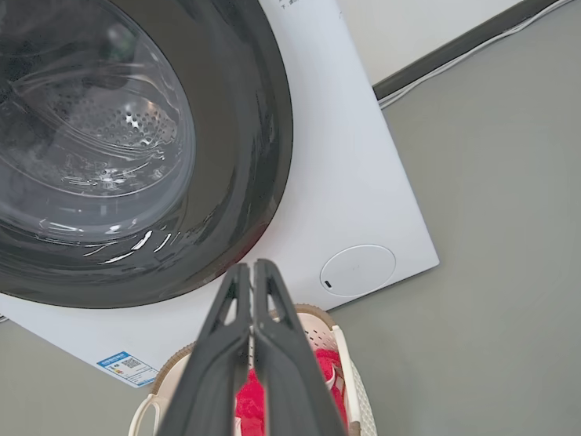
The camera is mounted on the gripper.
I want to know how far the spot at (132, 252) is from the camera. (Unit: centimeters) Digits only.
47.6
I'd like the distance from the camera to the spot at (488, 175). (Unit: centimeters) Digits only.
66.4
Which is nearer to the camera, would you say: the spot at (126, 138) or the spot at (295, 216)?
spot at (126, 138)
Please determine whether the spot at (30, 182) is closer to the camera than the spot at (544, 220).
yes
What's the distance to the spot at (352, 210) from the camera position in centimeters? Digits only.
50.1
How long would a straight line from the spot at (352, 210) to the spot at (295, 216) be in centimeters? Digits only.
7.3
